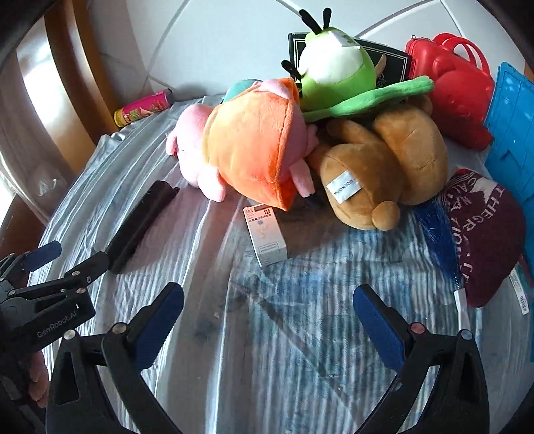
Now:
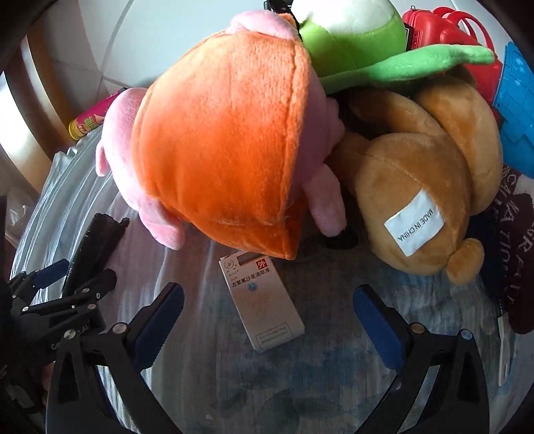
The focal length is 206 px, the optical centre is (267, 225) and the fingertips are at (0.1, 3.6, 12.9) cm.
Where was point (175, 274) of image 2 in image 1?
[212, 221]
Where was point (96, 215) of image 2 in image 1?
[157, 181]
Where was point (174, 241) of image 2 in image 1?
[219, 196]
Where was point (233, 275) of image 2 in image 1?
[250, 216]
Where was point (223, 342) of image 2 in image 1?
[236, 262]
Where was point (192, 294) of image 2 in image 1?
[222, 234]
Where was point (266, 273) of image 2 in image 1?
[269, 216]
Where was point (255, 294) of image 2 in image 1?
[261, 226]
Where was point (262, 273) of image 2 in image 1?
[266, 216]
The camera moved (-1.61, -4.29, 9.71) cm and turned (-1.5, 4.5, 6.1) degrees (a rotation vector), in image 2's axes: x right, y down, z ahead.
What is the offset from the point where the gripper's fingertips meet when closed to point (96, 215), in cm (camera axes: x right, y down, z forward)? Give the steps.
In image 1: (157, 181)
Lens distortion: too large to triangulate
Depth by eye ≈ 15.8 cm
Right of the camera ≈ -17.6 cm
Down from the camera ≈ -1.1 cm
Offset = (right, down, depth) - fingertips = (-17.6, -1.1, 15.8) - (0.1, 3.6, 12.9) = (-17.7, -4.7, 2.9) cm
Would the fingertips close on that exact spot? no
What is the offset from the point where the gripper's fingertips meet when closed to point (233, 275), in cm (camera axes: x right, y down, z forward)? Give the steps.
In image 1: (250, 216)
Lens distortion: small
With the camera's turn undone = (250, 216) rotated by (1.5, -4.5, -6.1) degrees = (232, 213)
Parallax in y = 213 - 275 = -62 px
Pixels from centre = 213 - 225 = -12 px
Depth = (focal length × move down - pixels from centre × move ahead) / parallax = (206 × (-4.29) - (-12) × 9.71) / (-62) = (-883.74 - (-116.52)) / (-62) = -767.22 / (-62) = 12.4 cm
Right of the camera = (x - centre x) × depth / focal length = (233 - 267) × 12.4 / 206 = -2.0 cm
Down from the camera = (y - centre y) × depth / focal length = (275 - 225) × 12.4 / 206 = 3.0 cm
Offset = (right, down, depth) - fingertips = (-2.0, 3.0, 12.4) - (0.1, 3.6, 12.9) = (-2.1, -0.6, -0.5) cm
Would the fingertips close on that exact spot? maybe
